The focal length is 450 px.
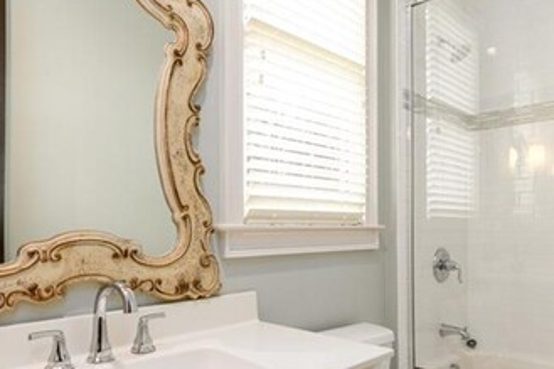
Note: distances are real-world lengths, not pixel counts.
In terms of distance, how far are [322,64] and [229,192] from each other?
2.20ft

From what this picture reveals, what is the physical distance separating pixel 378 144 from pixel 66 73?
1.30 m

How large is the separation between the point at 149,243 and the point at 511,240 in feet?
6.33

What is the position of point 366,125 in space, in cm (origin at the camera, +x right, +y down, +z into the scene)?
(38, -24, 196)

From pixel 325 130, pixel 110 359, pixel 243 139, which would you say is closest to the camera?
pixel 110 359

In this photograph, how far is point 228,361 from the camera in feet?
3.52

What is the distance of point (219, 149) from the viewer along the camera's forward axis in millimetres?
1445

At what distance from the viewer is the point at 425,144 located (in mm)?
2269

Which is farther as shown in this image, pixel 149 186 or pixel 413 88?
pixel 413 88

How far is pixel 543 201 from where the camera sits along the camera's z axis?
2.29 meters

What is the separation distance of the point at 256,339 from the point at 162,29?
2.96ft

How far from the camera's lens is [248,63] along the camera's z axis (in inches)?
60.7

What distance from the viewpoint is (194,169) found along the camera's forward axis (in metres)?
1.35

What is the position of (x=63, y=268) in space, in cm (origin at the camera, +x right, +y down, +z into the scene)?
(-50, 20, 107)

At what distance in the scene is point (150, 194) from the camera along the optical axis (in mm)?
1268

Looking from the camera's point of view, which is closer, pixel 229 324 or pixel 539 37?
pixel 229 324

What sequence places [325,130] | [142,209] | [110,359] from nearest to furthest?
1. [110,359]
2. [142,209]
3. [325,130]

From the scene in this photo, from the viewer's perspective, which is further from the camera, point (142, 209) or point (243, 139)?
point (243, 139)

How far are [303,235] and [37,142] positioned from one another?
902mm

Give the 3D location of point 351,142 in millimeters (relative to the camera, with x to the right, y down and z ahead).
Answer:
(308, -165, 1883)

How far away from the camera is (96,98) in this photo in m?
1.20

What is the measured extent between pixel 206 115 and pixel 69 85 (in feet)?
1.28

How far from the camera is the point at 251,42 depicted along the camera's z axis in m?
1.56
